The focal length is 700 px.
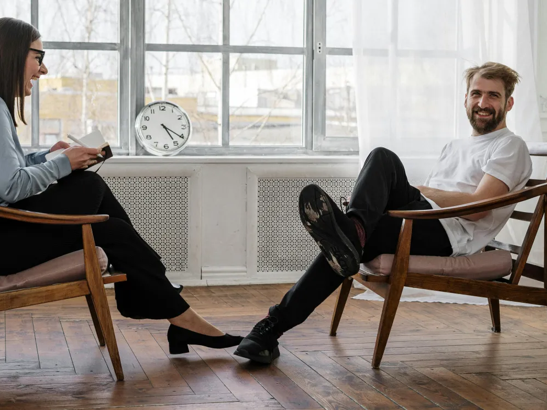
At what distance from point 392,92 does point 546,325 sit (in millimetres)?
1495

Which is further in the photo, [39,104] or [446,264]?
[39,104]

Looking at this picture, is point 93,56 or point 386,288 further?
point 93,56

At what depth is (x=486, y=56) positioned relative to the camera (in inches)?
153

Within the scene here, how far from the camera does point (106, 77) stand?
12.9 ft

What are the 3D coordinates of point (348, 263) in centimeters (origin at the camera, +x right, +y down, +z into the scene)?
(23, 18, 215)

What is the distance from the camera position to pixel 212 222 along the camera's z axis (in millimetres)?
3847

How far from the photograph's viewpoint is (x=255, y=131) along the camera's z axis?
13.6 ft

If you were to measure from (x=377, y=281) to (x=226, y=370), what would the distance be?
0.57 metres

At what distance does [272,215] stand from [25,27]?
2047 mm

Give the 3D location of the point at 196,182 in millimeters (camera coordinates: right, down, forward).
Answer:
(-419, -124, 3795)

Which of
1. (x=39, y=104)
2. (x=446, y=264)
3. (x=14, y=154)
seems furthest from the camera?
(x=39, y=104)

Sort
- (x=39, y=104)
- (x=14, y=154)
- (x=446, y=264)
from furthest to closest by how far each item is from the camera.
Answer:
1. (x=39, y=104)
2. (x=446, y=264)
3. (x=14, y=154)

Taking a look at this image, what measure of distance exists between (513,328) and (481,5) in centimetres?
185

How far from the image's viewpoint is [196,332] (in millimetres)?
2326

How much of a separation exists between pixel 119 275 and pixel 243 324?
3.26 feet

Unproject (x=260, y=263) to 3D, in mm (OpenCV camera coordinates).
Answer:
(-72, 331, 3958)

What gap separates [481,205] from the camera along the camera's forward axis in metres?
2.30

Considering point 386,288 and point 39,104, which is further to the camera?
point 39,104

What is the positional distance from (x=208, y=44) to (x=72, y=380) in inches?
95.4

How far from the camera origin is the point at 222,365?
90.8 inches

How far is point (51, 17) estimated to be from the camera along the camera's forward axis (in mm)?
3819

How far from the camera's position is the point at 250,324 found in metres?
2.96
